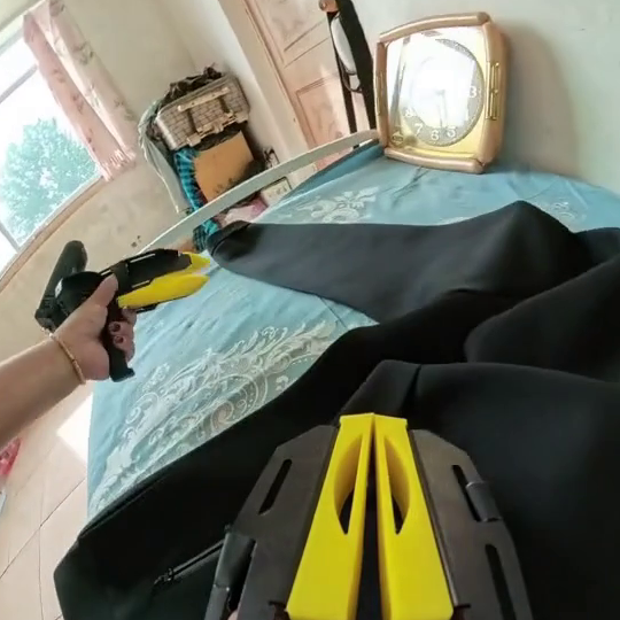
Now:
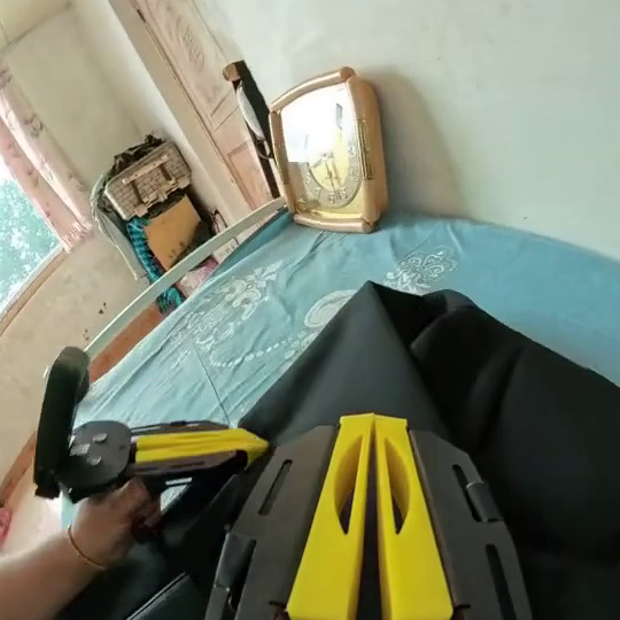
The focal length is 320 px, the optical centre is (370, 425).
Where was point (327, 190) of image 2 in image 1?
[432, 127]
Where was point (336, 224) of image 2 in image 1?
[439, 161]
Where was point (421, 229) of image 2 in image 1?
[538, 179]
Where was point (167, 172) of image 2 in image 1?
[225, 105]
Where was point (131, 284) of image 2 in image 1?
[170, 217]
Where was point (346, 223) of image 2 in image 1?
[451, 161]
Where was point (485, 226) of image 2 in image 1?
[601, 190]
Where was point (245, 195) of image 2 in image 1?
[306, 135]
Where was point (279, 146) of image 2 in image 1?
[381, 77]
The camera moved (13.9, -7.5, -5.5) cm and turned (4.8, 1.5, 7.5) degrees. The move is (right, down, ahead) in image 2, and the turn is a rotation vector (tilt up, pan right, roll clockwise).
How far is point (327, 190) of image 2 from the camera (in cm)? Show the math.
In image 1: (432, 127)
Lens distortion: too large to triangulate
Depth: about 64.1 cm
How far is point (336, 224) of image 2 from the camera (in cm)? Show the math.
In image 1: (439, 161)
Lens distortion: too large to triangulate
Depth: about 64.7 cm
